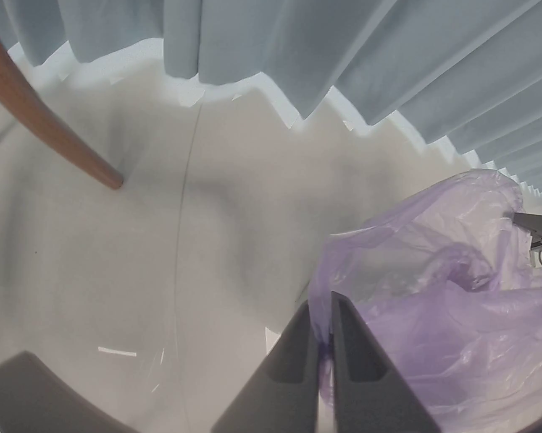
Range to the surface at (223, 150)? Roughly 0.370 metres.
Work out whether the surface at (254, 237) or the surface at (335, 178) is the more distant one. The surface at (335, 178).
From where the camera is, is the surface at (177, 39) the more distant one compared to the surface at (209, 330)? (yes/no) No.
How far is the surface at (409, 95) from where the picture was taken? Roughly 0.329 metres.
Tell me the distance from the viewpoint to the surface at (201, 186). Roughly 0.352 metres.
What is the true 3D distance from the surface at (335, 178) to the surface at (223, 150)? Roughly 0.223 metres.
